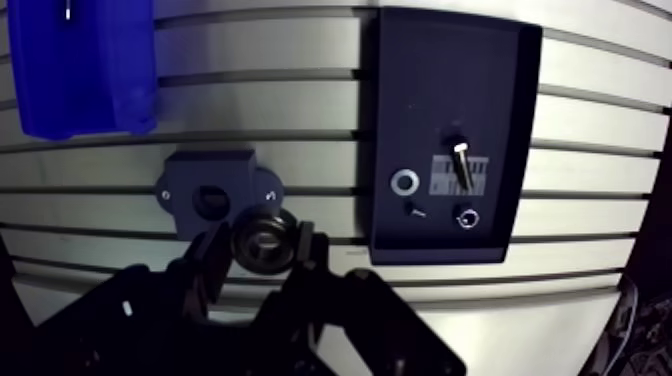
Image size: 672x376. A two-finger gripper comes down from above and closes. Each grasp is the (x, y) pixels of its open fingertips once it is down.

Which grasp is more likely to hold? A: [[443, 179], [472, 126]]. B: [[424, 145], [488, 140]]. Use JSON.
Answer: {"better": "B", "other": "slips"}

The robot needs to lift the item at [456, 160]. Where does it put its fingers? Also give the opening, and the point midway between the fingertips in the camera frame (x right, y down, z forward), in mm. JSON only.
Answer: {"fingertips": [[440, 168], [478, 158]], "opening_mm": 34, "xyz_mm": [106, -29, 304]}

